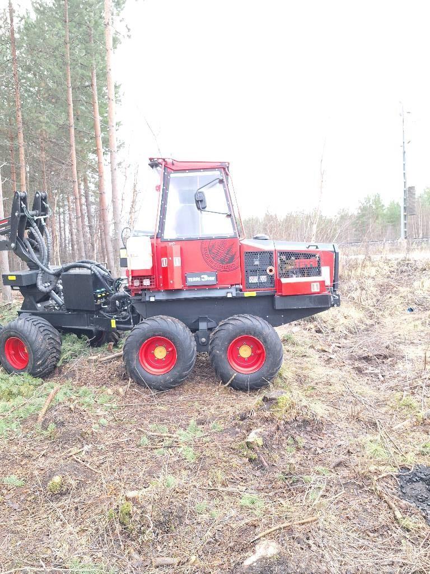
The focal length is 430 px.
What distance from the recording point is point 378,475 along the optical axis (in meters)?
3.47

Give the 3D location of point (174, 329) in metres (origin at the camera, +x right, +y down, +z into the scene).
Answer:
(-0.49, 0.52, 5.17)

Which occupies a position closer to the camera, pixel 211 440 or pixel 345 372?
pixel 211 440

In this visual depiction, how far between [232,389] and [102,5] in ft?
47.3

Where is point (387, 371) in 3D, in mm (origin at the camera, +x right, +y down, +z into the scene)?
(2519, 1233, 6285)

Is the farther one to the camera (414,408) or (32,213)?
(32,213)

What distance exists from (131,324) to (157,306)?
714 mm

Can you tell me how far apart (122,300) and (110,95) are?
6725 millimetres

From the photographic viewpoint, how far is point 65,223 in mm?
31812

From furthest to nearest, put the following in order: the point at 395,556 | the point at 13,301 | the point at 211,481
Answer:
the point at 13,301, the point at 211,481, the point at 395,556

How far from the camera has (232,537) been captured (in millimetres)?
2836

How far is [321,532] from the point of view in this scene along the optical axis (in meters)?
2.81

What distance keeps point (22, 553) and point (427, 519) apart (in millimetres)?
2752

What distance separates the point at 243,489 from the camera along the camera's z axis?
332 cm

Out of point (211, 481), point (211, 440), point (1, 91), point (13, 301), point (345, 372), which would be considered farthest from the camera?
point (1, 91)

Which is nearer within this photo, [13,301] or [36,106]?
[13,301]

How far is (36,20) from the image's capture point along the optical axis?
51.8 feet

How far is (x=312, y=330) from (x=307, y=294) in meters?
3.45

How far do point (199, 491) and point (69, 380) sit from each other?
117 inches

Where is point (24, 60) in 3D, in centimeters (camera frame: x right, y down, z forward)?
(-671, -797, 1516)

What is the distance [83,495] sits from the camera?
3.29m

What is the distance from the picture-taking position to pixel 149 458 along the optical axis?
3.79 metres

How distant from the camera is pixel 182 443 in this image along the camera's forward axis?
403 centimetres
